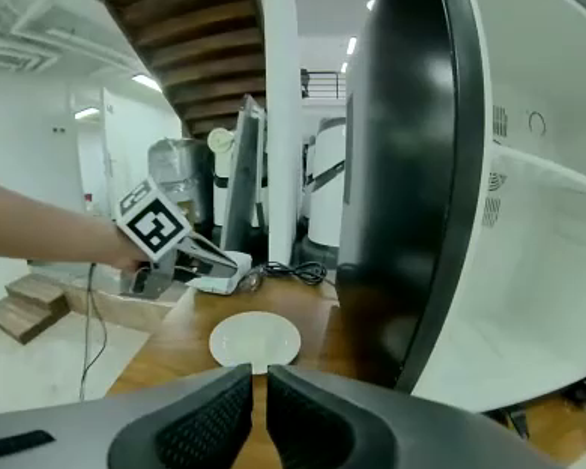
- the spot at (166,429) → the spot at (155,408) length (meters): 0.011
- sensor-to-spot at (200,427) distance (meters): 0.056
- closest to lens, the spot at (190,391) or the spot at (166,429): spot at (166,429)
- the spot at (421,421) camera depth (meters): 0.050
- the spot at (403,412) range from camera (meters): 0.055
